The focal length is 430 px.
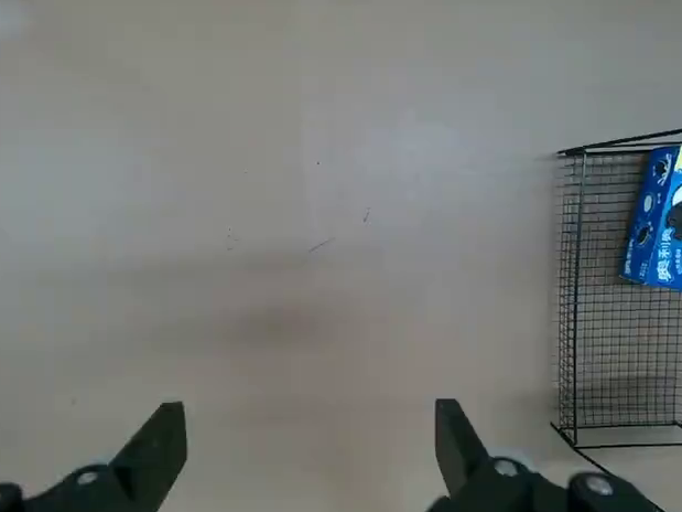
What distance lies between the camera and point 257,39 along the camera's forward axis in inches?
22.18

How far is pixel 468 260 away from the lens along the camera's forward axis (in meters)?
0.597

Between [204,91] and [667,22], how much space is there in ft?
2.003

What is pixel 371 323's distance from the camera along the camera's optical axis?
613mm

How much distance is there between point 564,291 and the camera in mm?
600

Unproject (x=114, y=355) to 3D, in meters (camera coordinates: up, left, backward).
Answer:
(-0.148, 0.338, -0.628)

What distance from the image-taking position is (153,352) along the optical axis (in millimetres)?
626

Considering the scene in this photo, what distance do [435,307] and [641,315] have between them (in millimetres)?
289

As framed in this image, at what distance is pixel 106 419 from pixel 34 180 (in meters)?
0.368

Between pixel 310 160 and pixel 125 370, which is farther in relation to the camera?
pixel 125 370

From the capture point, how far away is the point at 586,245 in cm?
58.9

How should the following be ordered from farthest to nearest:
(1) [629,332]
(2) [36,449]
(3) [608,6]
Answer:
(2) [36,449] → (1) [629,332] → (3) [608,6]

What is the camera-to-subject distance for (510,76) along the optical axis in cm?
56.3

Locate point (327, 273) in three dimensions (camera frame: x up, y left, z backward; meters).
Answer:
(-0.024, 0.019, -0.604)

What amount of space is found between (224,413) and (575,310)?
0.515 m

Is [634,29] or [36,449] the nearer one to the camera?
[634,29]

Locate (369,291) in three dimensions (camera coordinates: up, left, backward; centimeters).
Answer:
(-5.1, -4.0, -60.6)

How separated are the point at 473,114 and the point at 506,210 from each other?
0.451ft

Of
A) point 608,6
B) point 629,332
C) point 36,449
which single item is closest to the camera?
point 608,6

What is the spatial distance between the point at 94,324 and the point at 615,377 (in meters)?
0.762

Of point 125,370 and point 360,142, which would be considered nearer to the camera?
point 360,142

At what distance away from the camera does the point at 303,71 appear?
568 millimetres

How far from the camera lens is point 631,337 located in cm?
60.4
